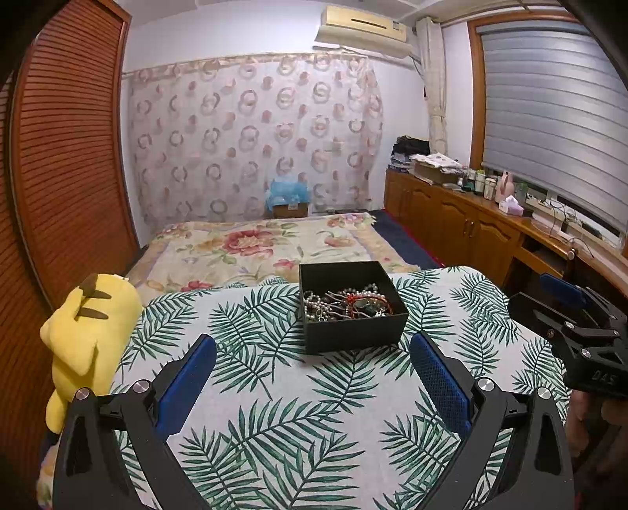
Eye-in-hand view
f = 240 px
Input: The surface at (470, 137) is how far from the surface at (267, 425) (mm)?
Output: They're about 2280 mm apart.
Input: What's the depth to the surface at (305, 387) (mm)?
Output: I'd say 251 mm.
Input: the depth at the surface at (257, 393) (mm)?
Output: Looks like 241 mm.
